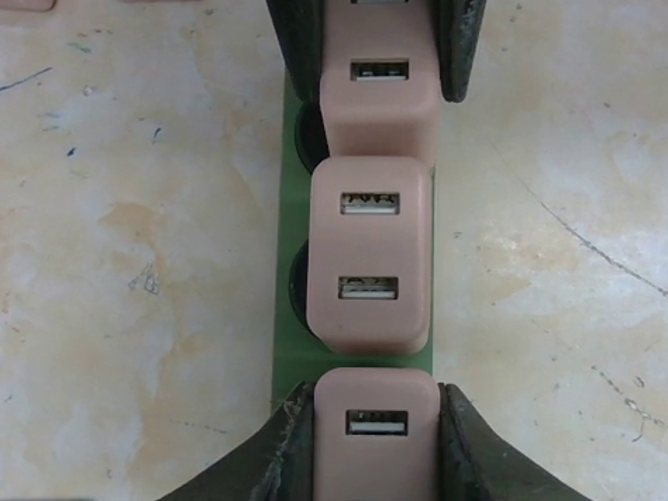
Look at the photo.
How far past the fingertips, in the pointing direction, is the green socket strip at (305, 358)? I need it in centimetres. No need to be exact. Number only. 2
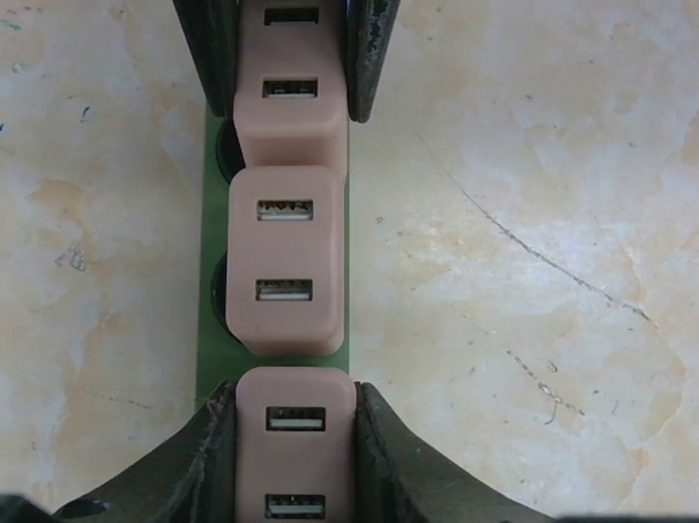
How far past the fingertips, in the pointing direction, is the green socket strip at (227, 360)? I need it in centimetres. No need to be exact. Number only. 2
